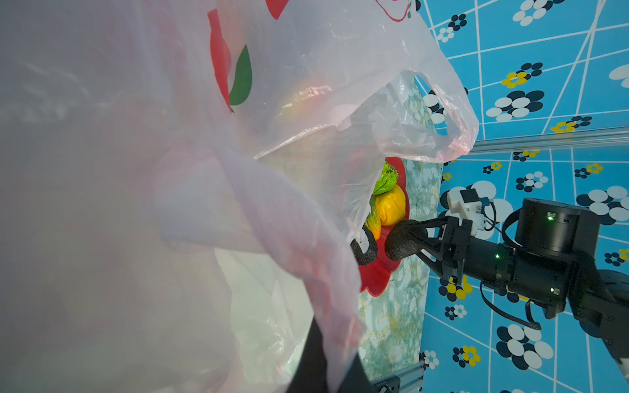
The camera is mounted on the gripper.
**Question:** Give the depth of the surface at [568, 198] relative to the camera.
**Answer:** 64.9 cm

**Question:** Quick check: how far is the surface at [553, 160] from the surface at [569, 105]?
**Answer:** 16.9 cm

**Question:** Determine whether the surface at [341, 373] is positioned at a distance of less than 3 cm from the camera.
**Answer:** no

